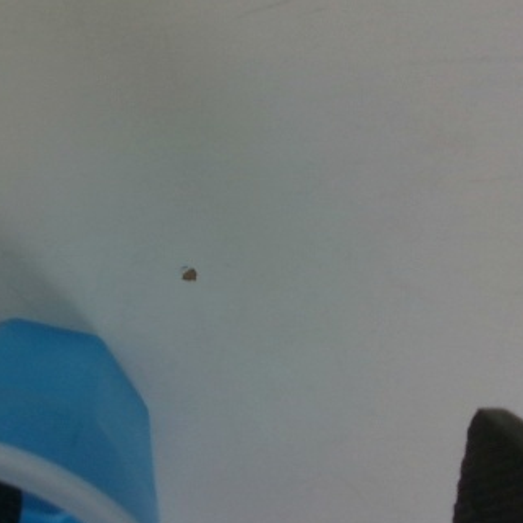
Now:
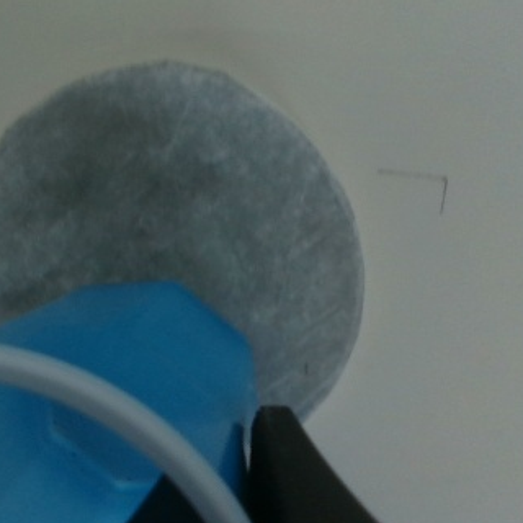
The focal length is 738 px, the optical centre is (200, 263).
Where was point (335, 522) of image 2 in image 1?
on the gripper
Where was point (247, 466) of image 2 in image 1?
on the gripper
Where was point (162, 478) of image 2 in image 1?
on the gripper
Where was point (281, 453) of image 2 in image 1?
on the gripper
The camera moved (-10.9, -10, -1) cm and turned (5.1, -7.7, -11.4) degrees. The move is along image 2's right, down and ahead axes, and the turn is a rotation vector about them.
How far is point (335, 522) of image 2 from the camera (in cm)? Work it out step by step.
In image 1: it moves with the camera, so can't triangulate
Estimated depth ~ 8.3 cm
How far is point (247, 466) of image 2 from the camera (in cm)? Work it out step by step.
In image 1: it moves with the camera, so can't triangulate
Estimated depth ~ 10.6 cm
